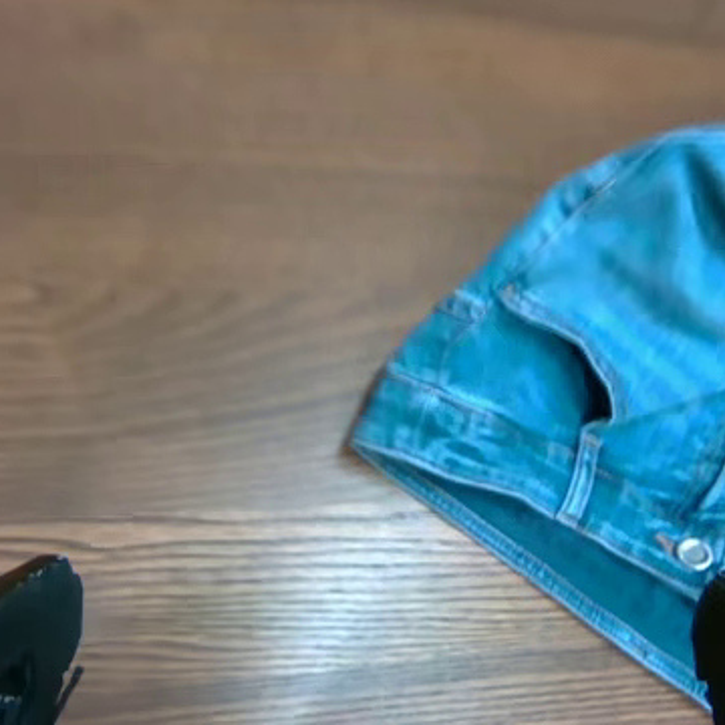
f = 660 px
How far forward, along the gripper's axis, is the small metal rivet at x=689, y=548 from the tips of the jaws?
~0.180 metres
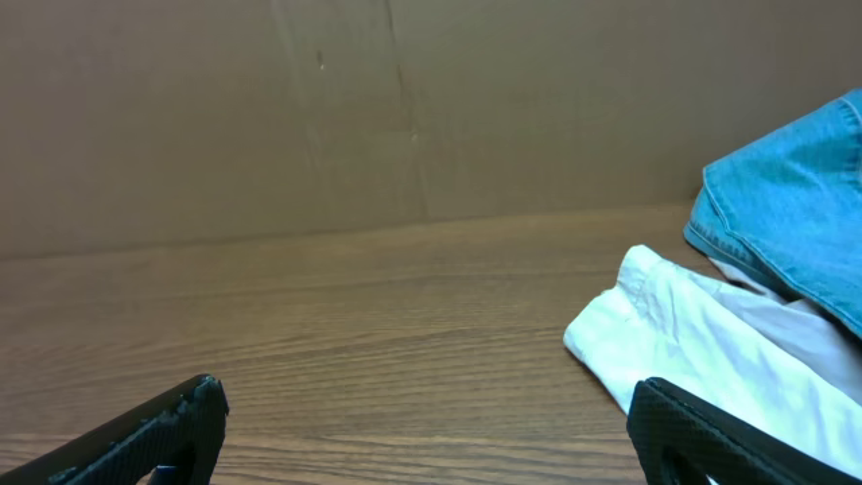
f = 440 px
How far forward, along the gripper's axis, is the cream garment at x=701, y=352 from the tips of the jaws?
~0.170 metres
